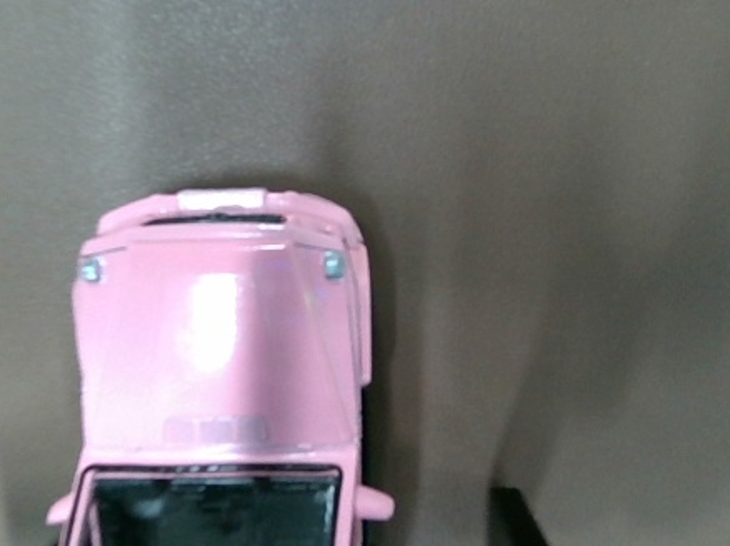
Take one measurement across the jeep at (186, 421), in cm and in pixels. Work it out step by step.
Actual span ≈ 4.9 cm
Opposite edges: (82, 421), (360, 421)
Span in the image = 360 - 82 = 278 px
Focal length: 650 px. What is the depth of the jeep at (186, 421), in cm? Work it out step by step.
Distance = focal length · actual span / span in the image = 650 · 4.9 / 278 = 11.5 cm
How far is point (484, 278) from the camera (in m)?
0.133
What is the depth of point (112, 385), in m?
0.112
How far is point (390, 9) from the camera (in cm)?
12.1
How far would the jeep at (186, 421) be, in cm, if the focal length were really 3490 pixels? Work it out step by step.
Distance = focal length · actual span / span in the image = 3490 · 4.9 / 278 = 61.5 cm
